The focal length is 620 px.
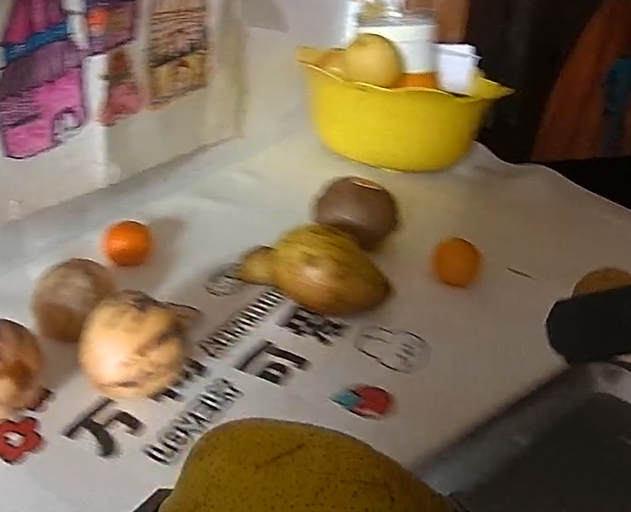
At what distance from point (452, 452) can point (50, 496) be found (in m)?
0.181

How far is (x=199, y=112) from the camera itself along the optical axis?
531mm

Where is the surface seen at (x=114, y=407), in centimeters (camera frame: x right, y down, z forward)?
(-10.1, 7.3, 28.9)

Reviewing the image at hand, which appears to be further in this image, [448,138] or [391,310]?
[448,138]

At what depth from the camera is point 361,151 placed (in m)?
0.599

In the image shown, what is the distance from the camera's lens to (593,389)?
330mm

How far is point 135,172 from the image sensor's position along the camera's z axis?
0.474 metres

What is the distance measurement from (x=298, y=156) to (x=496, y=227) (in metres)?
0.215

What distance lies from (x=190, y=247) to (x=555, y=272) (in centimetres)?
28.6

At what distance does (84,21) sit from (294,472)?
375mm

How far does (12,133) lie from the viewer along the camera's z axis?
36.3 cm

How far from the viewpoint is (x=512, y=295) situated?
429 millimetres

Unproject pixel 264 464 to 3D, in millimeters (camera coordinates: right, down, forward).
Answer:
(-10, 39, 110)

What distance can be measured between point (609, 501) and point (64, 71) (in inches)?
16.46

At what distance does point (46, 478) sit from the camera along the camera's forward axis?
0.242 m

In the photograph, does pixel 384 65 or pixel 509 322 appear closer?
pixel 509 322

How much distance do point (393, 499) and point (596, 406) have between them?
26.0 cm

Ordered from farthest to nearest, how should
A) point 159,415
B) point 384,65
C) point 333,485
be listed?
point 384,65 > point 159,415 > point 333,485

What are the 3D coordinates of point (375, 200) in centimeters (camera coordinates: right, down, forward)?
(4.3, -4.1, 44.8)

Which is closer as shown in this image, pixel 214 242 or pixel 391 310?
pixel 391 310

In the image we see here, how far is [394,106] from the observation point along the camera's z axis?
54.8 centimetres

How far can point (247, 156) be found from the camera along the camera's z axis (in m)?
0.619

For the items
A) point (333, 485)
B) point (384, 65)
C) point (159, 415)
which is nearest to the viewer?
point (333, 485)
